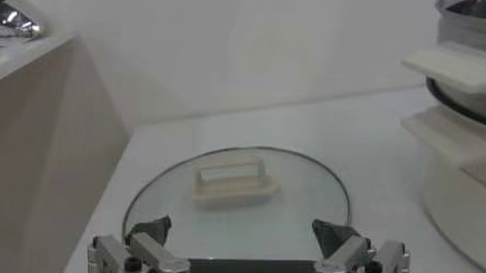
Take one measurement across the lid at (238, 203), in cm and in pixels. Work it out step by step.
Physical size ≈ 28.3 cm
Endpoints: (132, 203), (348, 203)
Size in pixels = 348 − 132 = 216 px
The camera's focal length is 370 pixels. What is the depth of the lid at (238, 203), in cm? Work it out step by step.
Depth = focal length × physical size ÷ size in pixels = 370 × 28.3 ÷ 216 = 48.5 cm
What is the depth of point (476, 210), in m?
0.311
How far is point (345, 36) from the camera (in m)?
0.662
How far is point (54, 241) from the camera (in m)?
0.872
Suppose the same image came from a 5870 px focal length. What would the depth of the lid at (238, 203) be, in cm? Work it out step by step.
Depth = focal length × physical size ÷ size in pixels = 5870 × 28.3 ÷ 216 = 769.1 cm
